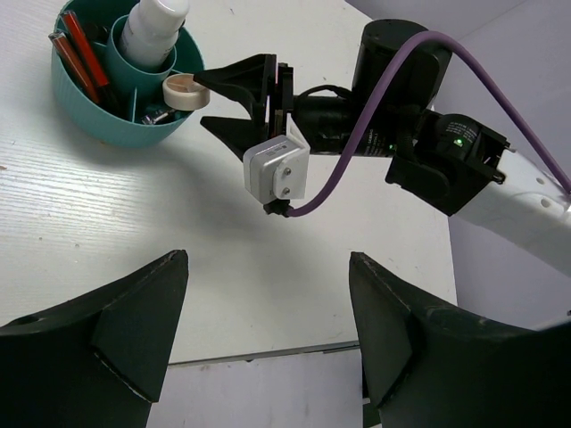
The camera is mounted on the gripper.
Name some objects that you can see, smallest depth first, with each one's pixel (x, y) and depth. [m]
red pen: [59, 40]; 0.299 m
red pen: [71, 22]; 0.300 m
white plastic bottle: [150, 32]; 0.303 m
teal round organizer: [137, 89]; 0.354 m

